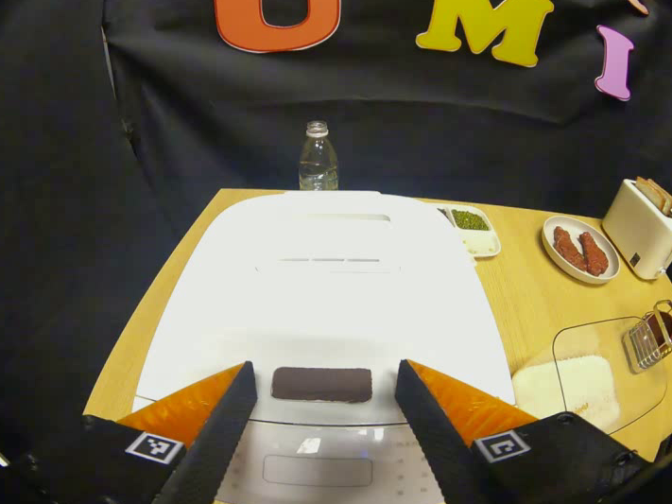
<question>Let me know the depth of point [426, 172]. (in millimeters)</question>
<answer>709 millimeters</answer>
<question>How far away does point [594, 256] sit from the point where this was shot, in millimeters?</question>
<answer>418 millimeters</answer>
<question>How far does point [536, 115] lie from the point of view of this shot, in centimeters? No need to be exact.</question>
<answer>57 centimeters</answer>
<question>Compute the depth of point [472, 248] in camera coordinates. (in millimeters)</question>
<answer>464 millimeters</answer>
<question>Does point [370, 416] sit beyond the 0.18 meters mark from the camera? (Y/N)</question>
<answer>N</answer>
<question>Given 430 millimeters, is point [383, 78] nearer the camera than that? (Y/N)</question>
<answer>N</answer>
